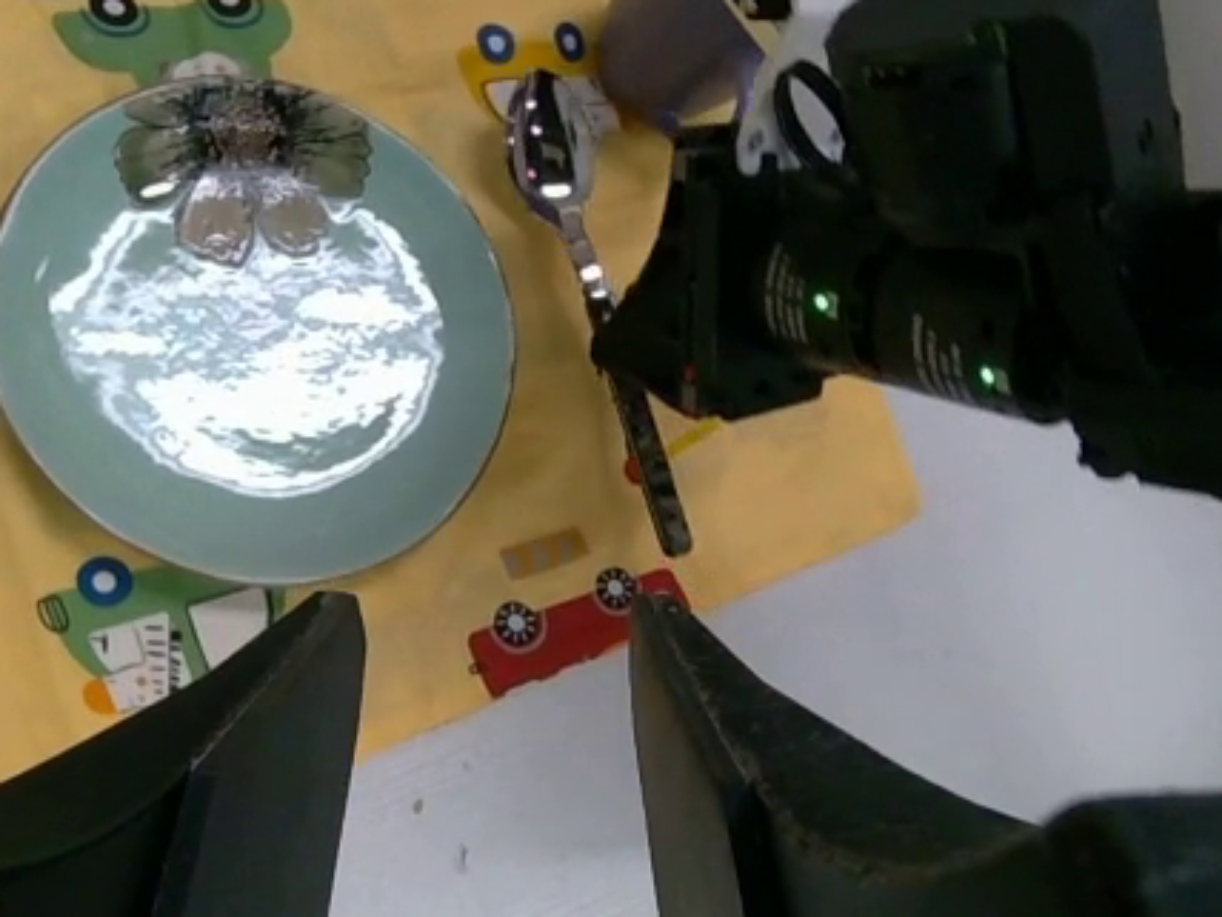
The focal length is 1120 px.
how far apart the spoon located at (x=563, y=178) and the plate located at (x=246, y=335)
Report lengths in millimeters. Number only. 150
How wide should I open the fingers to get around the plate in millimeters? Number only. 195
